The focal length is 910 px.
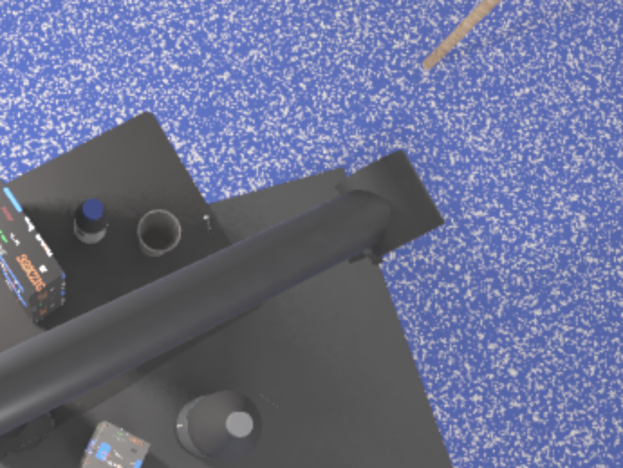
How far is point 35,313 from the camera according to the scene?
4.224 feet

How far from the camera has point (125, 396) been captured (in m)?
1.402

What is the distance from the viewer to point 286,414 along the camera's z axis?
146.4 centimetres

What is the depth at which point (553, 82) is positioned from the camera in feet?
8.256

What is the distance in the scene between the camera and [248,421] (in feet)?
3.724

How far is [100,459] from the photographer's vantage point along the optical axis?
3.879 feet

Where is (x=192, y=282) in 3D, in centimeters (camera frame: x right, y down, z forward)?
(-12.3, 5.1, 94.7)

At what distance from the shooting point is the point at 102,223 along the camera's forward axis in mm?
1336

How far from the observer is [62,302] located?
137.7 centimetres

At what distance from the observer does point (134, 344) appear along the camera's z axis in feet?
2.949
